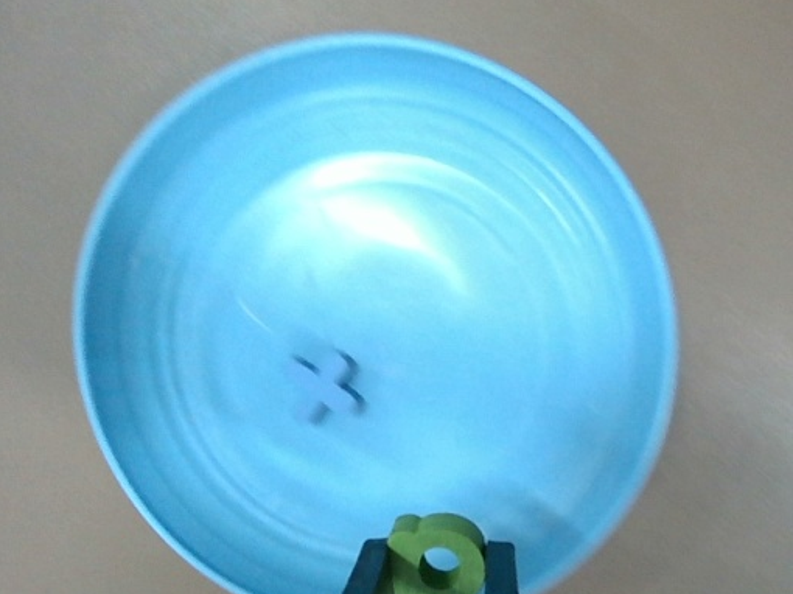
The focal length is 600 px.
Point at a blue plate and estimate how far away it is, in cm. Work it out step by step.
Pixel: (373, 297)
Endpoints: (76, 337), (672, 300)
Apparent size = √((672 − 76)² + (337 − 300)²) = 597 px
Physical size ≈ 19.6 cm
Depth = focal length × physical size ÷ apparent size = 600 × 19.6 ÷ 597 = 19.7 cm
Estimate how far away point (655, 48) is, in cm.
20.3
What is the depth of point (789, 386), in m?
0.223
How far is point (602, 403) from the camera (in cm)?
21.3
